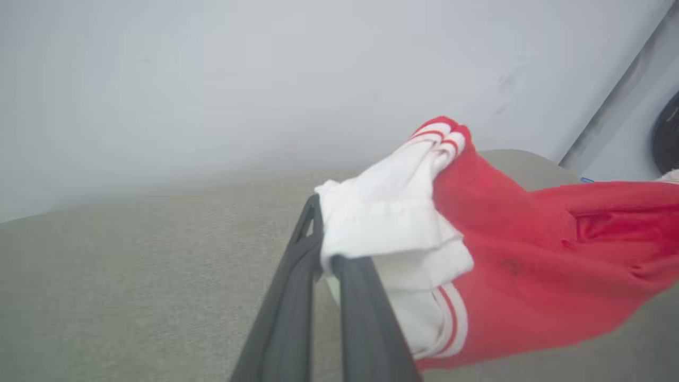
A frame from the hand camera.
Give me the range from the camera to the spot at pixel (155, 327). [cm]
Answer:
approximately 24 cm
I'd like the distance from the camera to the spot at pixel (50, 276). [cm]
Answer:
approximately 27 cm
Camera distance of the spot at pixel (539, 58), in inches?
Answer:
approximately 25 in
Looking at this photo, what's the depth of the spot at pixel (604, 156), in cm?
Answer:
approximately 95 cm
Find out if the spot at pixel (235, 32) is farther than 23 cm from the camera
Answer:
yes
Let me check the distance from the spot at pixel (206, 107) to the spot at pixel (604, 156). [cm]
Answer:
approximately 137 cm
